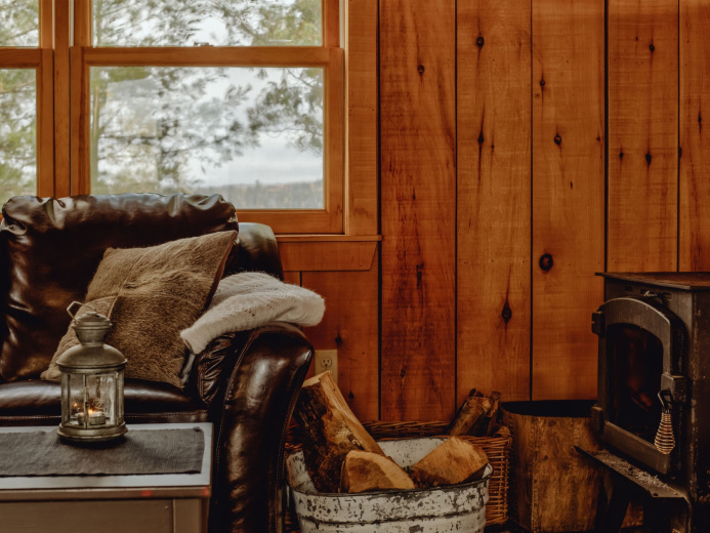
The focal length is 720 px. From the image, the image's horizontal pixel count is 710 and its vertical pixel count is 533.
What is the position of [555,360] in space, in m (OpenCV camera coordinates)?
(0.73, 0.34, 2.61)

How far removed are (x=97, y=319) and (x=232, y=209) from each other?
41.4 inches

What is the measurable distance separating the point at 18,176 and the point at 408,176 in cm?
141

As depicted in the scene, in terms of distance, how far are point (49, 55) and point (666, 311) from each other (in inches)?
87.4

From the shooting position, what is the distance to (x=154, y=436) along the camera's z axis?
1309 millimetres

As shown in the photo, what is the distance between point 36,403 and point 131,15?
1.58 m

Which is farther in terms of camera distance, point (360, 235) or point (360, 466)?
point (360, 235)

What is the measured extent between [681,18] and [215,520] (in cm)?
234

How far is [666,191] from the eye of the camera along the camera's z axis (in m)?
2.64

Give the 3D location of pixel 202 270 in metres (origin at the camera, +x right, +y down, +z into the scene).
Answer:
(-0.40, 0.01, 1.88)

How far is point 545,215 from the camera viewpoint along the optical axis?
260cm

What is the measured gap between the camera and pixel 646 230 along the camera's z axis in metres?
2.63

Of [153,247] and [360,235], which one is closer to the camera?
[153,247]

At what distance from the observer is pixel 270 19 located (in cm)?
267

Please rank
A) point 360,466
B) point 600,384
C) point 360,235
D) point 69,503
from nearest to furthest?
point 69,503
point 360,466
point 600,384
point 360,235

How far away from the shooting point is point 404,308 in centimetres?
258

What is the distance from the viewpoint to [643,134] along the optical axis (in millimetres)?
2625

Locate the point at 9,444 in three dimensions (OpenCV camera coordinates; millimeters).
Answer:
(-599, 309, 1252)

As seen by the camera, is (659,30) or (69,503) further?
(659,30)

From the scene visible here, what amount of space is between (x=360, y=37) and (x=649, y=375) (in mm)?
1464

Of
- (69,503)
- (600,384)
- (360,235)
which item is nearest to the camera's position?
(69,503)

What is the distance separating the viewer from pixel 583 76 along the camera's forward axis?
102 inches

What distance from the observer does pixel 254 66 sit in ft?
8.65
